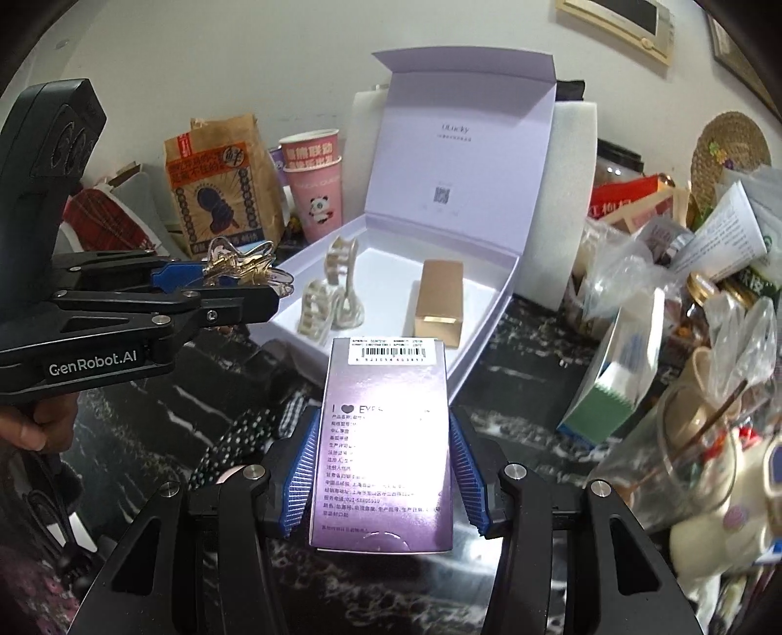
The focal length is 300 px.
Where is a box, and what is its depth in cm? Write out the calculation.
Location: (441, 292)
Edges: (417, 300), (463, 305)
Apparent size = √((463 - 417)² + (305 - 300)²) = 46 px
Real size ≈ 4.4 cm
Distance = focal length × real size / apparent size = 300 × 4.4 / 46 = 28.7 cm
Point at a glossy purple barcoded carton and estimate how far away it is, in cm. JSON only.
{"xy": [381, 497], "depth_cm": 9.5}
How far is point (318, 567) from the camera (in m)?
0.160
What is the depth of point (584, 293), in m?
0.266
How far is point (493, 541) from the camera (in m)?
0.167
